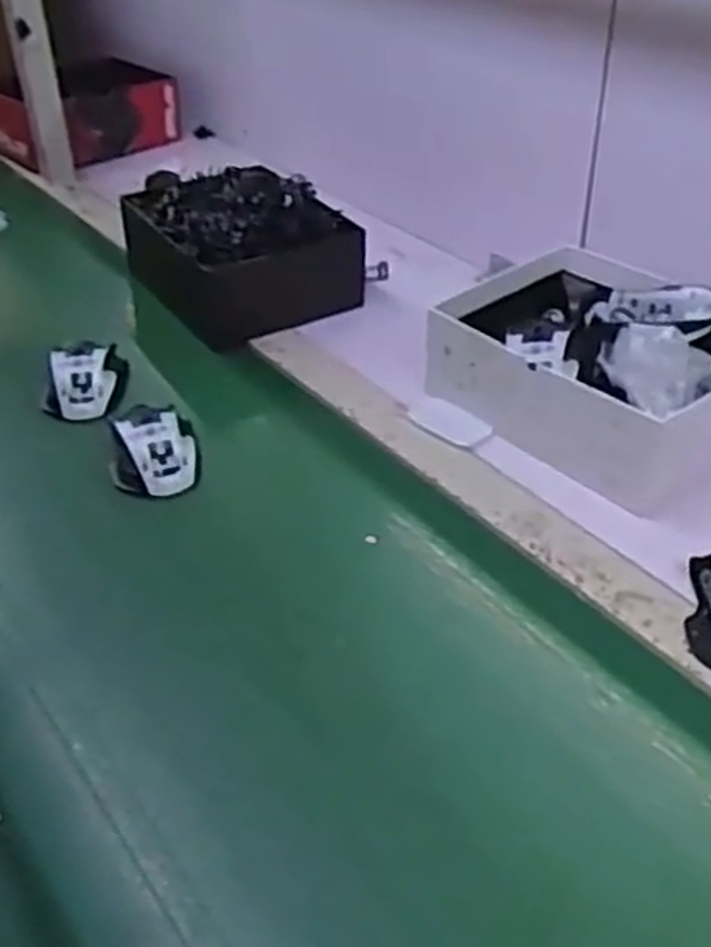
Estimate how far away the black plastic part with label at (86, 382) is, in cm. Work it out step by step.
Edge pixels: (48, 381), (128, 381)
Physical size: about 7.4 cm
Size in pixels = 128 - 48 = 80 px
Focal length: about 960 px
Distance = focal length * physical size / size in pixels = 960 * 7.4 / 80 = 88.8 cm
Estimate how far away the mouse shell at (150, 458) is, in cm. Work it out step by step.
Edge pixels: (155, 406), (155, 499)
Physical size: about 7.8 cm
Size in pixels = 499 - 406 = 93 px
Distance = focal length * physical size / size in pixels = 960 * 7.8 / 93 = 80.5 cm
